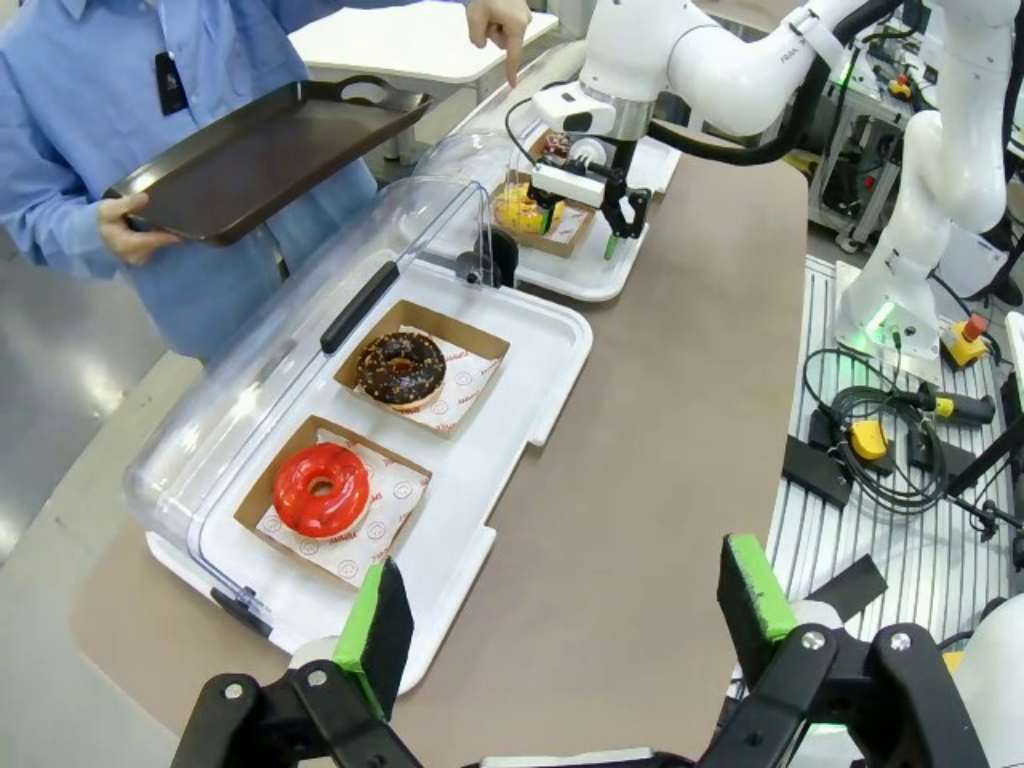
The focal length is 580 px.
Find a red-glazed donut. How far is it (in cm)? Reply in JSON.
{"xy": [322, 487], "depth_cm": 50.9}
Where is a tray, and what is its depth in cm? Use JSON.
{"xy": [236, 172], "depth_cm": 50.6}
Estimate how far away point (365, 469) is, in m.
0.515
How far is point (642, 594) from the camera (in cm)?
49.1
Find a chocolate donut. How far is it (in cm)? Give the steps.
Position in the image: (404, 367)
Endpoints: (359, 371), (445, 371)
Size in pixels = 445 − 359 = 86 px
Actual size ≈ 8.9 cm
Distance = focal length × actual size / size in pixels = 580 × 8.9 / 86 = 60.0 cm
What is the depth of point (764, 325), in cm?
69.5
